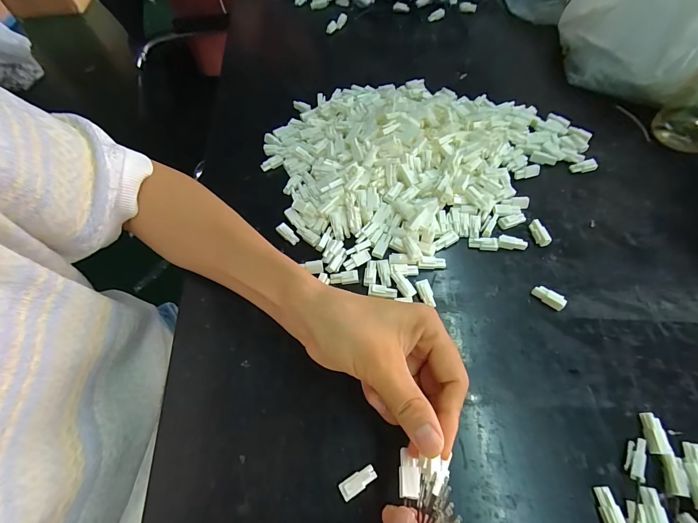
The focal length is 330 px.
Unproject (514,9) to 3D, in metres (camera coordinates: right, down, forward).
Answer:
(0.256, -0.389, 0.512)

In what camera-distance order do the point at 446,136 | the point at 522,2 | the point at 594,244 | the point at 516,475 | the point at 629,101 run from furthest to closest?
the point at 522,2 > the point at 629,101 > the point at 446,136 > the point at 594,244 > the point at 516,475

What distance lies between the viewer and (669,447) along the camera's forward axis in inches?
8.61

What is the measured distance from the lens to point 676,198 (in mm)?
335

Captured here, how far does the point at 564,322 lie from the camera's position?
0.273 metres

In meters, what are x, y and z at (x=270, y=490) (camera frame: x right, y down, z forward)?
(-0.053, 0.153, 0.221)

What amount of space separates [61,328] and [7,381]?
4.4 centimetres

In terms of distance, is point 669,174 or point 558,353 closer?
point 558,353

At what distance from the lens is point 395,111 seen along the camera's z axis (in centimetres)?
36.4

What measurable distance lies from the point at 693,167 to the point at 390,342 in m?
0.413

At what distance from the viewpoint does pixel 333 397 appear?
24.7cm

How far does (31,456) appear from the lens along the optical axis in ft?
0.647

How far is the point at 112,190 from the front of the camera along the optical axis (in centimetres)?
24.8

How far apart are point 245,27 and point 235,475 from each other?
861 millimetres

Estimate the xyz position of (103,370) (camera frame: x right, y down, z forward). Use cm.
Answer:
(-19.6, 8.8, 26.5)

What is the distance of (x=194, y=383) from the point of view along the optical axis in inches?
10.08

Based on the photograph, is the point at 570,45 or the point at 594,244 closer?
the point at 594,244

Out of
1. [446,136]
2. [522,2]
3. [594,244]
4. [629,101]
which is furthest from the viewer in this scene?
[522,2]

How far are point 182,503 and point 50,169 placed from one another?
234 mm

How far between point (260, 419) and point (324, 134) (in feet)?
0.956

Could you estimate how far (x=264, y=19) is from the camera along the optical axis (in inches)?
27.42

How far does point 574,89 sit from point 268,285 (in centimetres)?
48.2

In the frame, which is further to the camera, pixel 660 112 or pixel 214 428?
pixel 660 112
